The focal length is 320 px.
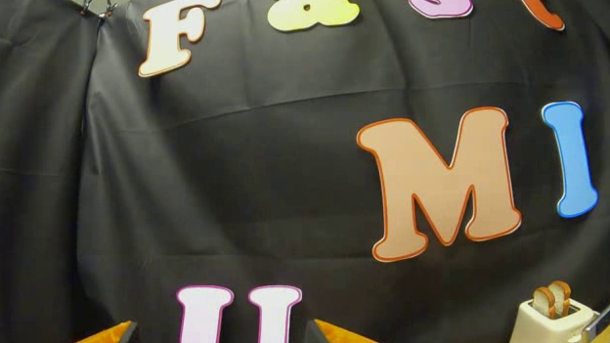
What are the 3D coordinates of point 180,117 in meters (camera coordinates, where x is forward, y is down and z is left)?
(0.742, -0.161, 0.312)

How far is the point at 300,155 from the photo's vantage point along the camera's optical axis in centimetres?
66.5

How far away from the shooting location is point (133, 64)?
82.6 cm

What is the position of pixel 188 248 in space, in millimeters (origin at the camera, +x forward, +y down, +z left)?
(667, 205, 266)

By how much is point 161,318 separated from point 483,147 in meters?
0.871

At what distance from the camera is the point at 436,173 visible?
0.596 m

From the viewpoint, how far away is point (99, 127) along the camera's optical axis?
75.4 cm

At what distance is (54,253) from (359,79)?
2.939ft

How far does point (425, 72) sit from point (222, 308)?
2.500 feet

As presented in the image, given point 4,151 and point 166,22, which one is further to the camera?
point 166,22

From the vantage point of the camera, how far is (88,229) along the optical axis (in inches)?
26.74

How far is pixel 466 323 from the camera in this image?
1.884ft

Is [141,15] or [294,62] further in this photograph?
[141,15]

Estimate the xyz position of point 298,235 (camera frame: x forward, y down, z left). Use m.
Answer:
(0.635, 0.150, 0.010)

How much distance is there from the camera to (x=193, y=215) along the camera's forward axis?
0.681 metres

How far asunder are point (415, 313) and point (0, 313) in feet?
3.013

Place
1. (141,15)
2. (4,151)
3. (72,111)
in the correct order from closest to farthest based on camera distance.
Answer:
(4,151) < (72,111) < (141,15)

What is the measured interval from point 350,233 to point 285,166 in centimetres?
20.8

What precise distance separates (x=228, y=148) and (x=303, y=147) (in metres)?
0.176

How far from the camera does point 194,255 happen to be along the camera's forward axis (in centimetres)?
66.3

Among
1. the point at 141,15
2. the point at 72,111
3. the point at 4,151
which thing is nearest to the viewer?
the point at 4,151

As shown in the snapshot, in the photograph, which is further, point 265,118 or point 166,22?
point 166,22

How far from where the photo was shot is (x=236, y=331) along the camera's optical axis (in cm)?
61.8
